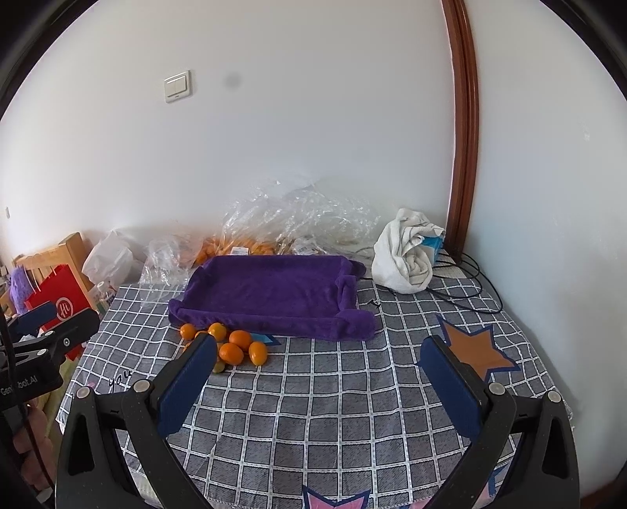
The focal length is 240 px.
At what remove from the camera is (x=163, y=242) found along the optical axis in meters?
0.577

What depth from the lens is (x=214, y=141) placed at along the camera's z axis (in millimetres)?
563

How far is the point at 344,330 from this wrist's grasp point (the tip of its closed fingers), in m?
0.275

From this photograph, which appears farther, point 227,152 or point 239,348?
point 227,152

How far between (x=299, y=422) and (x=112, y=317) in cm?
52.3

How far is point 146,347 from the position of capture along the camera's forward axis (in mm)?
375

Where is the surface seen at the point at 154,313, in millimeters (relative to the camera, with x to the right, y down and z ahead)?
(-376, 108, 458)

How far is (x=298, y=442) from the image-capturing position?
24.9 cm

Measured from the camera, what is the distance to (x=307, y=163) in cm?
60.7

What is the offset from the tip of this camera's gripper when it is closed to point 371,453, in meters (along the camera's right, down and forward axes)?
(0.065, 0.197, 0.100)

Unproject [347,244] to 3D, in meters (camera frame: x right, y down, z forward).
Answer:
(0.078, -0.058, 0.631)

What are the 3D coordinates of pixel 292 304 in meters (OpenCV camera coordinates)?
(-0.051, 0.074, 0.475)

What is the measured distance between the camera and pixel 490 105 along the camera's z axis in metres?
0.394

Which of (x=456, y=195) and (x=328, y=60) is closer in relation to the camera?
(x=328, y=60)

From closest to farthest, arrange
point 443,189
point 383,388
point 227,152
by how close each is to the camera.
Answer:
1. point 383,388
2. point 227,152
3. point 443,189

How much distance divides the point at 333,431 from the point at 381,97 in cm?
71.9

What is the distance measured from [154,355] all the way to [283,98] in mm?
659

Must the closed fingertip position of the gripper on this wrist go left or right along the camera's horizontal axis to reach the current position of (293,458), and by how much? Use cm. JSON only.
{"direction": "left", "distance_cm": 3.2}

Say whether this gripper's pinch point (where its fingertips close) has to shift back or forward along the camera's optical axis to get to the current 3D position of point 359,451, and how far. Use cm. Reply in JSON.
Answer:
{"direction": "forward", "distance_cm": 10.6}

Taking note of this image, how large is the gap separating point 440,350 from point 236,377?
1.091 ft

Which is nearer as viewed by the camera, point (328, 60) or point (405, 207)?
point (328, 60)

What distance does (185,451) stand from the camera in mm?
222

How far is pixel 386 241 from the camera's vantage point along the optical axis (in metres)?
0.515

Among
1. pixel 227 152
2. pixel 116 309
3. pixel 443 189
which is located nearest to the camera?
pixel 116 309

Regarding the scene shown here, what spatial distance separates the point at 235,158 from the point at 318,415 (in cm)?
63.0

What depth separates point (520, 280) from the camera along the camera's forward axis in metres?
0.408

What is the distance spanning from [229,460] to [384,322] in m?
0.336
